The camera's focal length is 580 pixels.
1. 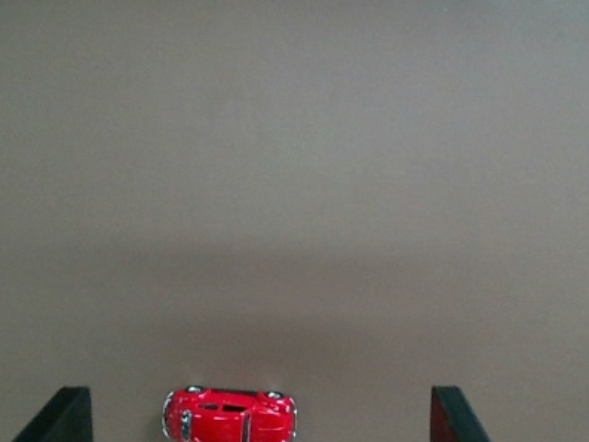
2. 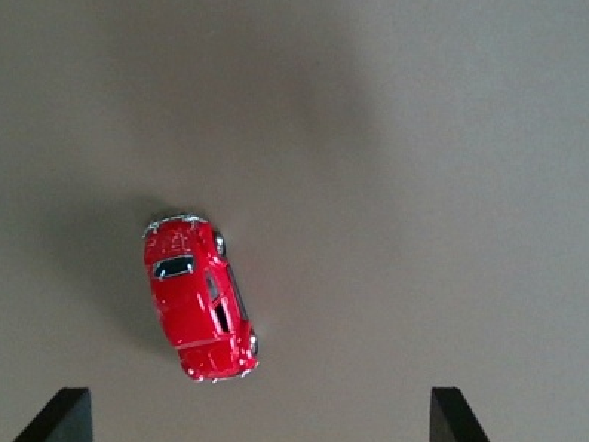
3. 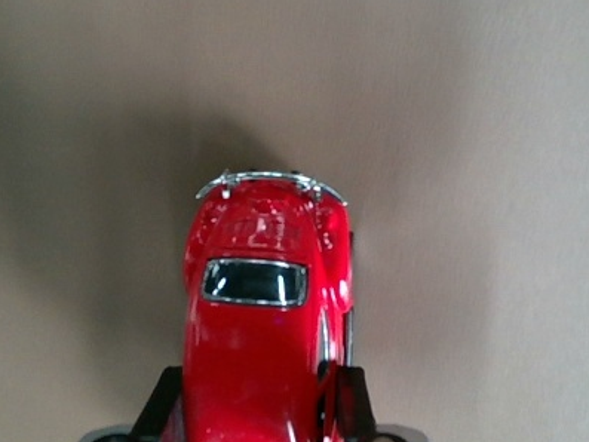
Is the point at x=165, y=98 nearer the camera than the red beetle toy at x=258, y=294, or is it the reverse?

Closer: the red beetle toy at x=258, y=294

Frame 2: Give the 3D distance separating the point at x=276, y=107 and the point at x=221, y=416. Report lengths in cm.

~21.8 centimetres

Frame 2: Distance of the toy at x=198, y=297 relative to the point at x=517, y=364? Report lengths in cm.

20.5 centimetres or so.

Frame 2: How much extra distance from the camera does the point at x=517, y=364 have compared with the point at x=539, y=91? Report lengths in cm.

Looks like 6.0 centimetres.

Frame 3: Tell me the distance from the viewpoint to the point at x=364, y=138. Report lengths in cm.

Approximately 15.6 centimetres.

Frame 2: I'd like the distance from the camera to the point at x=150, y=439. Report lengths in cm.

Looks like 41.9 centimetres.

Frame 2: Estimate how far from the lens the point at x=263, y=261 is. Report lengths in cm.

I'd say 36.2 centimetres.

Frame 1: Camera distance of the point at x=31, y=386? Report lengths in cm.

51.2 centimetres or so.

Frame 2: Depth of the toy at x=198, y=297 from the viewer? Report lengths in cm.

Roughly 33.1 centimetres.

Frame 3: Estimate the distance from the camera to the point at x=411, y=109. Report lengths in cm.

About 15.2 centimetres.

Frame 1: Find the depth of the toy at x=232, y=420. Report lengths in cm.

47.5 centimetres or so.

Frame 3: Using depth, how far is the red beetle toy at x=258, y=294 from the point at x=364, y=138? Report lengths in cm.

Roughly 5.2 centimetres in a straight line.

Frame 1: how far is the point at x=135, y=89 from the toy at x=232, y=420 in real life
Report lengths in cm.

~28.9 centimetres

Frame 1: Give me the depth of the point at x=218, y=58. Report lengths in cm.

49.1 centimetres from the camera.

